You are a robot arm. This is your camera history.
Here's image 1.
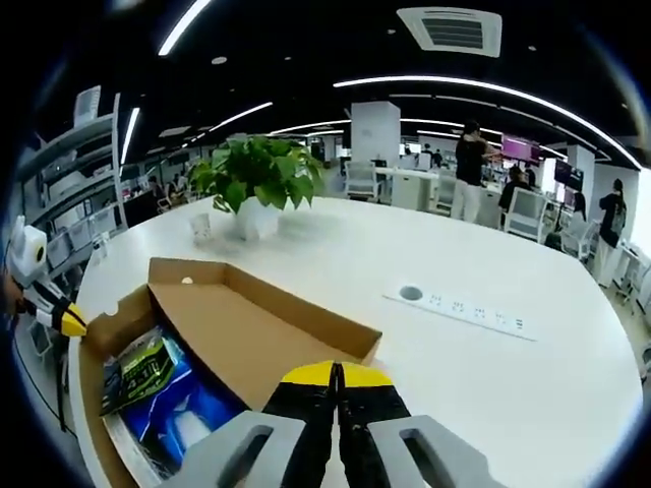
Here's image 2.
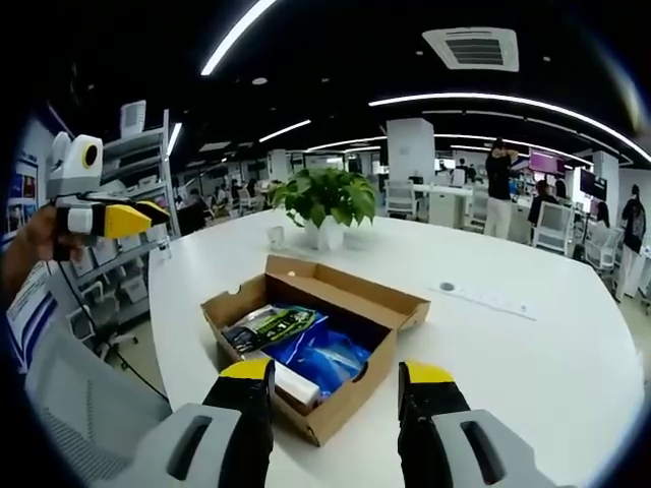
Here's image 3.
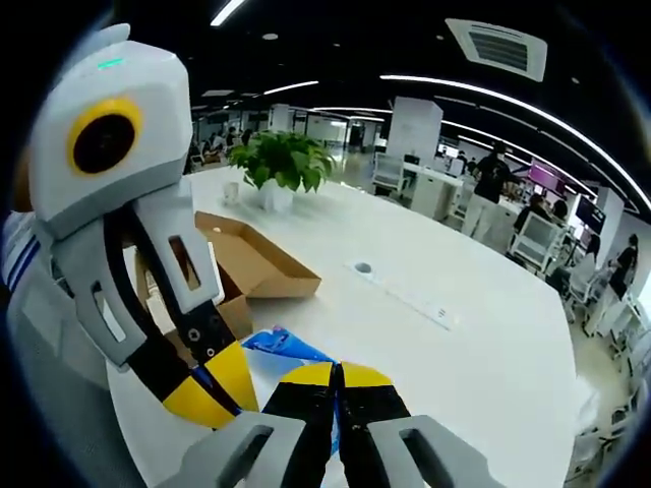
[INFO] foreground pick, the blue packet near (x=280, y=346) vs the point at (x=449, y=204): The blue packet near (x=280, y=346)
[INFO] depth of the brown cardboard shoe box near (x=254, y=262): 425 millimetres
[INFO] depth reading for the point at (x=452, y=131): 4644 millimetres
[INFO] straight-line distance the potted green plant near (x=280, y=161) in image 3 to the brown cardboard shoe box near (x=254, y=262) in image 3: 384 millimetres
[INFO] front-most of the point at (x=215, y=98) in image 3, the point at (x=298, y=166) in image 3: The point at (x=298, y=166) in image 3
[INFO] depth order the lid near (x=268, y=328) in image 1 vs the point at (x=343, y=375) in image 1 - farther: The lid near (x=268, y=328) in image 1
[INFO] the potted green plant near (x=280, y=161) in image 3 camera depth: 625 millimetres
